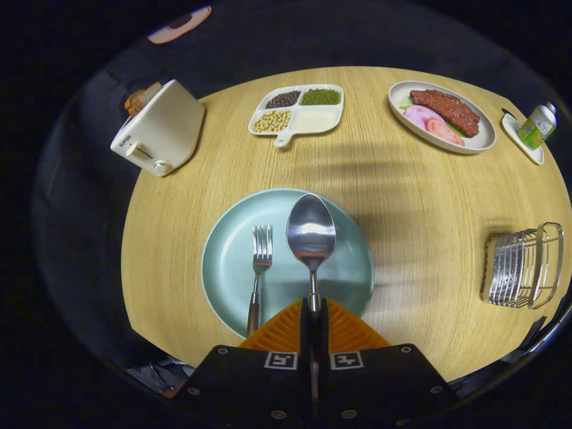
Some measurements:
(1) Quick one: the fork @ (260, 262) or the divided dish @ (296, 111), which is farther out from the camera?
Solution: divided dish
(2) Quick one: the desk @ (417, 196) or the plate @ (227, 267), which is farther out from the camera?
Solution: plate
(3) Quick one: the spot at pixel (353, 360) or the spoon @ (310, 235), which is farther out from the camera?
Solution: spoon @ (310, 235)
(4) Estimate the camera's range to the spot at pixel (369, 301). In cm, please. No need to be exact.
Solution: 16
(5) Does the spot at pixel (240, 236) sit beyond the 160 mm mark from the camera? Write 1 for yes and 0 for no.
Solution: 1
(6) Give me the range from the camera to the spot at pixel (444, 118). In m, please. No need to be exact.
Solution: 0.20
